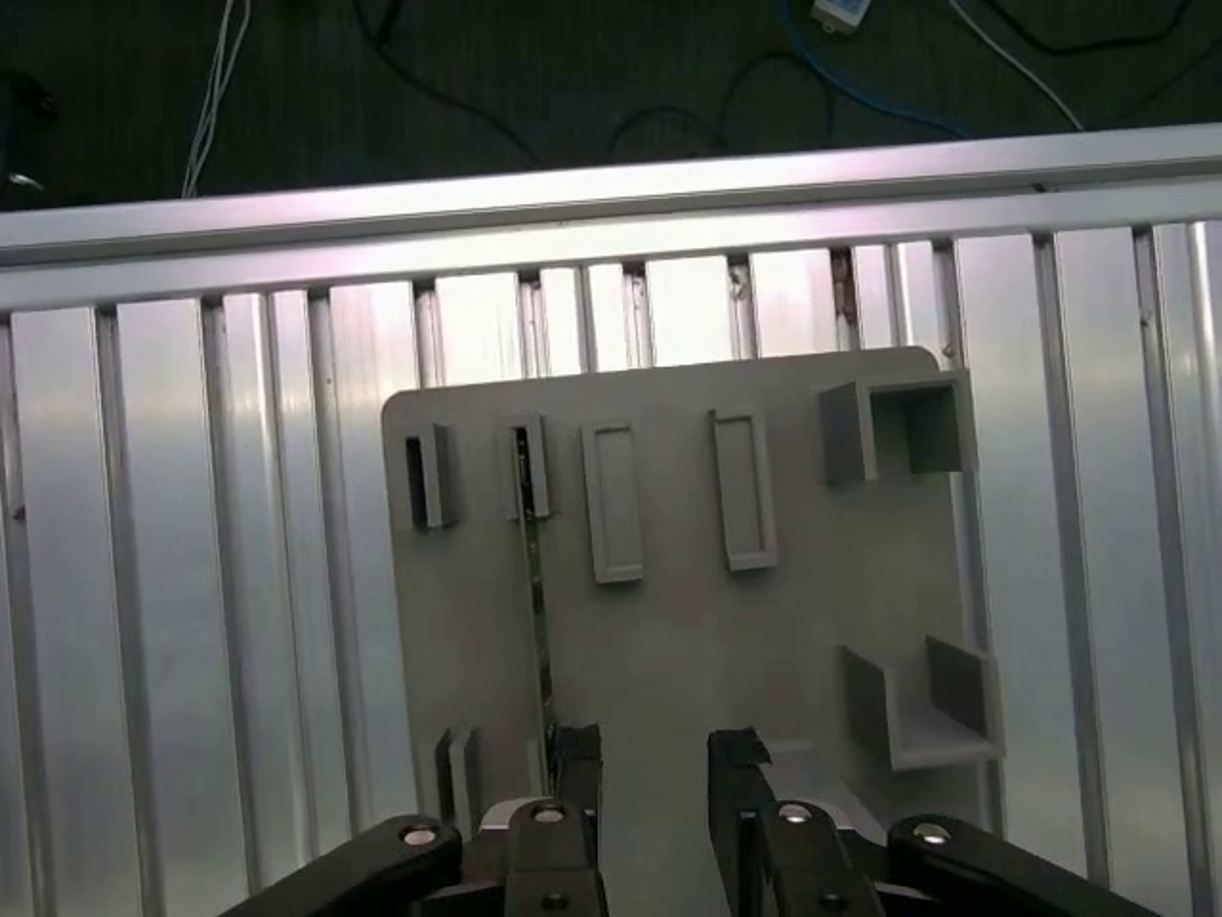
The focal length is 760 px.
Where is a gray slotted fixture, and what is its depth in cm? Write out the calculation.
Pixel: (715, 583)
Opposite edges: (405, 666), (962, 616)
Span in pixels = √((962 - 405)² + (666 - 616)²) = 559 px
Physical span ≈ 20.6 cm
Distance from the camera = focal length × physical span / span in pixels = 760 × 20.6 / 559 = 28.0 cm
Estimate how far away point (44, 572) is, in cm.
28.0
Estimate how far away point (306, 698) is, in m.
0.282
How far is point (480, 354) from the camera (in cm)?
28.5
